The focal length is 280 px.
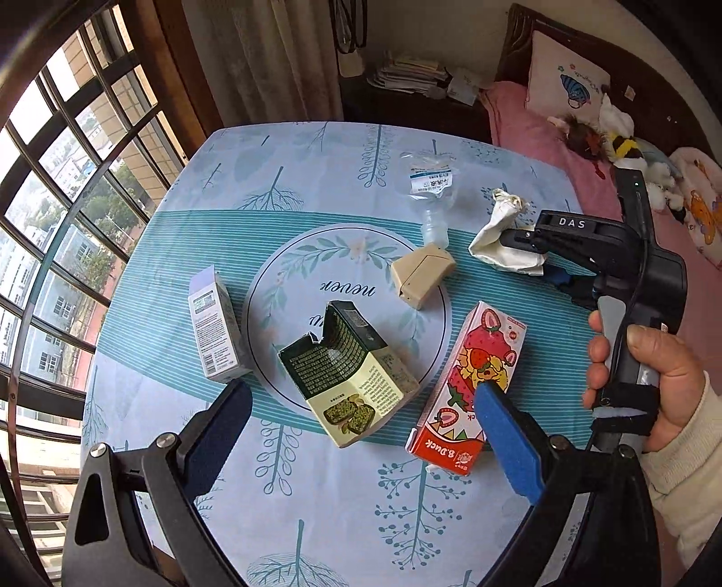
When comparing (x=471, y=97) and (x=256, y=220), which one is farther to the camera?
(x=471, y=97)

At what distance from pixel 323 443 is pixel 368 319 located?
11.9cm

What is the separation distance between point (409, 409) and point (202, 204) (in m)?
0.366

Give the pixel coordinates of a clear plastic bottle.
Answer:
[431, 185]

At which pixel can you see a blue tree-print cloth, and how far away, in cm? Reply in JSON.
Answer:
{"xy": [316, 519], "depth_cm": 18.8}

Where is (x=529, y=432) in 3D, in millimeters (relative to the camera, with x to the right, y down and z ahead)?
(56, 42, 72)

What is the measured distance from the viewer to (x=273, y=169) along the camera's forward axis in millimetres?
345

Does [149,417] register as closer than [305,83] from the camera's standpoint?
Yes

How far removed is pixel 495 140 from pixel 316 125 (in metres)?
0.696

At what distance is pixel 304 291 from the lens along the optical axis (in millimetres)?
271

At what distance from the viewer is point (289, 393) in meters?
0.233

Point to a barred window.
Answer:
(59, 217)

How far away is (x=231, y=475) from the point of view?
0.203 metres

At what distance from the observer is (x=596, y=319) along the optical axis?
142 mm

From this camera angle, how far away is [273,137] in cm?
38.0

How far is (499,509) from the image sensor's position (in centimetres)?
18.1

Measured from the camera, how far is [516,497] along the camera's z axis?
0.604ft

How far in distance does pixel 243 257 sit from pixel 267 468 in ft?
0.726

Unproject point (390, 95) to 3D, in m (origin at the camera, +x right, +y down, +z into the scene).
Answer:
(0.103, -0.720, 0.755)

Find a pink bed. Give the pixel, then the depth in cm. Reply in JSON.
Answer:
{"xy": [564, 154], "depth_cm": 56.8}

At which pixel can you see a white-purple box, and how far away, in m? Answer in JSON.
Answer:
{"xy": [215, 325], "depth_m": 0.221}

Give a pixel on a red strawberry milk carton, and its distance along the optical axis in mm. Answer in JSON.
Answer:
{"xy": [469, 384], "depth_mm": 193}

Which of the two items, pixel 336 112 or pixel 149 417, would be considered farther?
pixel 336 112
